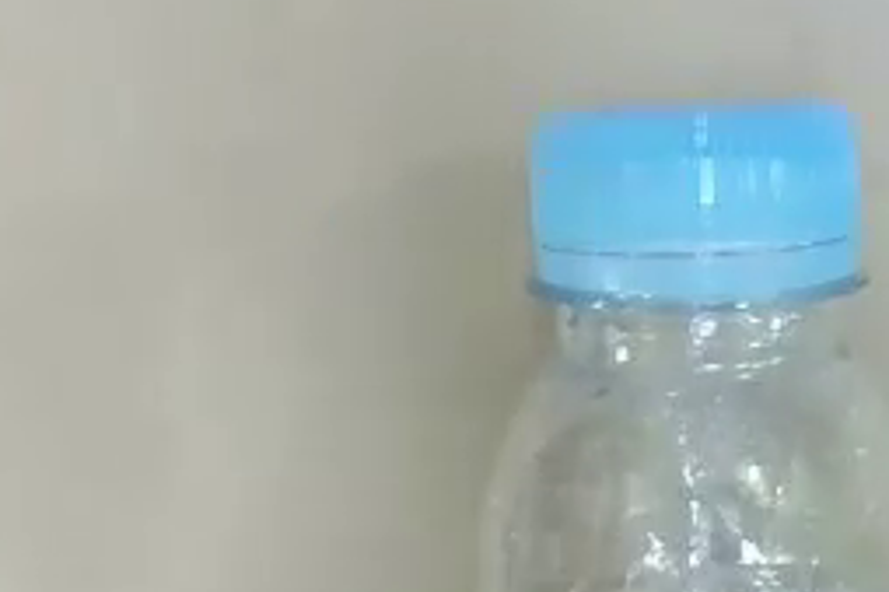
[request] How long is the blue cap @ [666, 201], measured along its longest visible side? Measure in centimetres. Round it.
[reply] That's around 3 centimetres.
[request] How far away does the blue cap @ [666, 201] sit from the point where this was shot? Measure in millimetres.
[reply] Depth: 105 millimetres.
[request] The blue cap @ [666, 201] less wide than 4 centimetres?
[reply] yes
